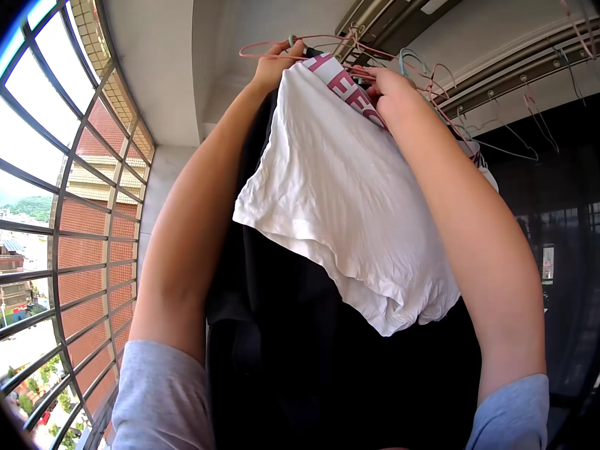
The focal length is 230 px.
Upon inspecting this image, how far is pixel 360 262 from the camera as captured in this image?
20.0cm

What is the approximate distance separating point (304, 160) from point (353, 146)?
0.074m

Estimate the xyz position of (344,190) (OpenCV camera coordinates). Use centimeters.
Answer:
(4.2, -3.3, 21.6)

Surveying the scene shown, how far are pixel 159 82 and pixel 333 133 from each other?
81.8cm

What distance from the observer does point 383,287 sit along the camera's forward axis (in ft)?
0.649

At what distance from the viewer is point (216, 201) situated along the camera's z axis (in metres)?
0.197

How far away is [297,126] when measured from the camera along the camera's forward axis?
8.11 inches

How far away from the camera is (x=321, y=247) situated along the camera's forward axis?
0.576 ft

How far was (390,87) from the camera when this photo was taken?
21.5 centimetres

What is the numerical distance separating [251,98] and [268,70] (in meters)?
0.064

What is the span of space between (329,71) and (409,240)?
0.219 m

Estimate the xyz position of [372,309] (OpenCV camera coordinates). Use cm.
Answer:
(6.8, 8.0, 20.1)

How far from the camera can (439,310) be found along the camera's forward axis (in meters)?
0.227

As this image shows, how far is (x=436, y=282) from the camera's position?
23.3 cm

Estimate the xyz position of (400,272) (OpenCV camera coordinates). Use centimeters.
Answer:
(9.7, 4.7, 20.8)

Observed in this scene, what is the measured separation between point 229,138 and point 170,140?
120.9 centimetres

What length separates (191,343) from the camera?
14.8cm
